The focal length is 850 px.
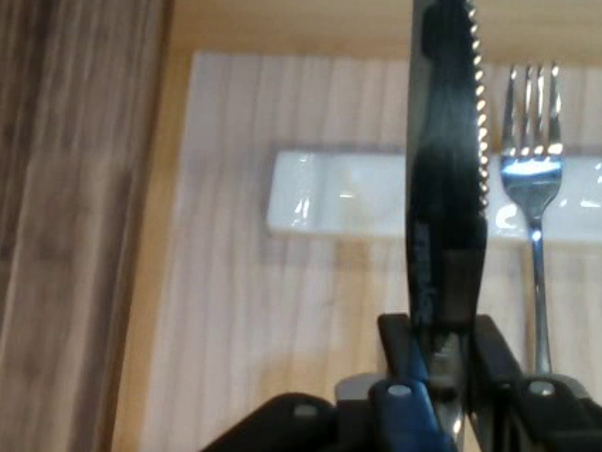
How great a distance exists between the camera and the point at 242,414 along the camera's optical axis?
44.0 centimetres

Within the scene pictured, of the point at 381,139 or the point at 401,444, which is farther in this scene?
the point at 381,139

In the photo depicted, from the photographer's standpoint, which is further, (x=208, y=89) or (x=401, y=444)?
(x=208, y=89)

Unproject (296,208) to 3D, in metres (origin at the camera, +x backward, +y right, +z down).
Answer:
(-0.427, -0.002, -0.009)

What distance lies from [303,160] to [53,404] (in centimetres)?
16.9

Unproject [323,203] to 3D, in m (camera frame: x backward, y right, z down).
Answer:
(-0.424, 0.011, -0.011)

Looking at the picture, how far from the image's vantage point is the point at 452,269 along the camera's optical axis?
16.3 cm

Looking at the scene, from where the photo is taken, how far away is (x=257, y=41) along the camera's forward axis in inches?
17.47

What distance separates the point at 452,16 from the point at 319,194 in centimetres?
27.8

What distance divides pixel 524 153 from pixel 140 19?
0.188 meters

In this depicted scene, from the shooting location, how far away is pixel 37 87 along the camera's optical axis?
0.369m

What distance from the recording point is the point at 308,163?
0.431 metres

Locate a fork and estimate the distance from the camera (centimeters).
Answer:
(534, 201), 40.5 centimeters

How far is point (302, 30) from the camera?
0.421 meters

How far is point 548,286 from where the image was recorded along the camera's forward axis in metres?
0.417

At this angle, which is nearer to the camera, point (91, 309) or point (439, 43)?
point (439, 43)

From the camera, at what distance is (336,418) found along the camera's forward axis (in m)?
0.137

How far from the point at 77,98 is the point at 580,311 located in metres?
0.253

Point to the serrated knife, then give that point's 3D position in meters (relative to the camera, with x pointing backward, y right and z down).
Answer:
(446, 146), at (-0.154, 0.026, -0.014)
